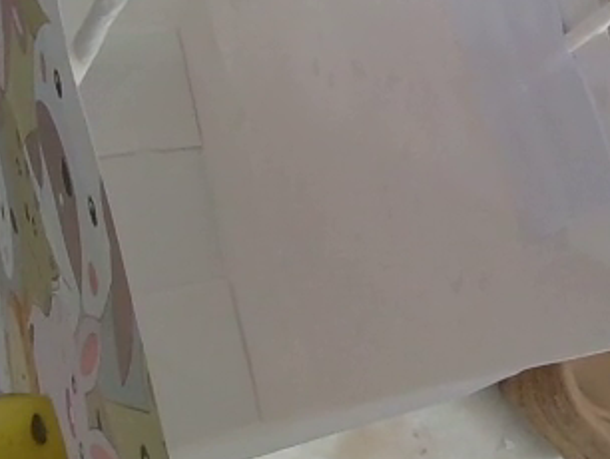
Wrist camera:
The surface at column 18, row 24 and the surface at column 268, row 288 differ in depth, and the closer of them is the surface at column 18, row 24.
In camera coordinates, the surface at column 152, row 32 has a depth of 42.0 cm.
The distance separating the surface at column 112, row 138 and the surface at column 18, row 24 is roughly 25.7 cm.
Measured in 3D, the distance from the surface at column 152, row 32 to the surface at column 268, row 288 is 15.1 cm.
